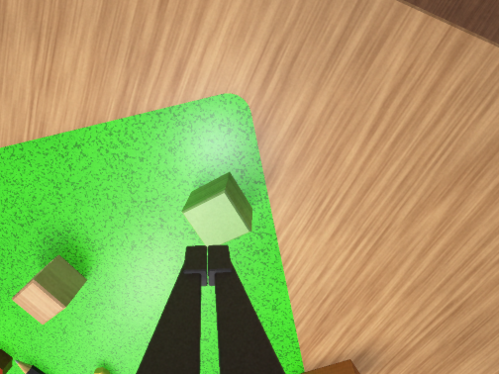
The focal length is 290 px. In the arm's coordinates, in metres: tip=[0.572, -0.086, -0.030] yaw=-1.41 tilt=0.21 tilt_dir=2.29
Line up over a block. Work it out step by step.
Block: pixel (219, 211)
Where the gripper would land: (220, 201)
Offset right in the picture ~ 0.000 m
Offset up in the picture ~ -0.007 m
Picture right, in the arm's axes = (cos(yaw), sin(yaw)) = (cos(-1.41), sin(-1.41)) = (0.160, -0.987)
Picture up, in the arm's axes = (-sin(yaw), cos(yaw)) = (0.987, 0.160)
Move = offset right * picture right + offset up * picture up = 0.000 * (0.160, -0.987) + (-0.007) * (0.987, 0.160) = (-0.007, -0.001) m
New position = tip + move = (0.572, -0.086) + (-0.007, -0.001) = (0.565, -0.087) m
Length of the move = sqrt((-0.007)**2 + (-0.001)**2) = 0.007 m
Lined up already (within 0.02 m)? 0.007 < 0.02, so yes
